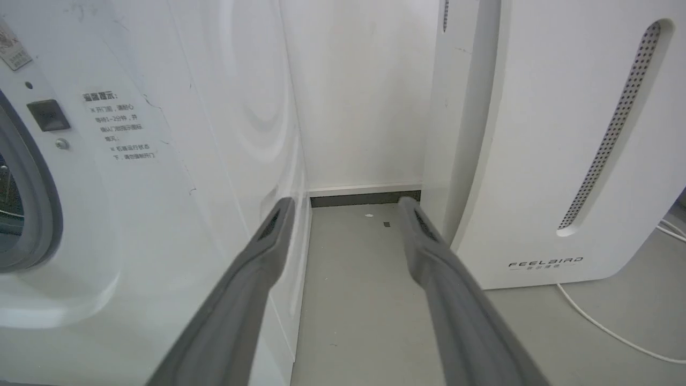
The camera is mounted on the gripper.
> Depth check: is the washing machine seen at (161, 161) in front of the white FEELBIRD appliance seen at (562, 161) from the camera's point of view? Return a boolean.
True
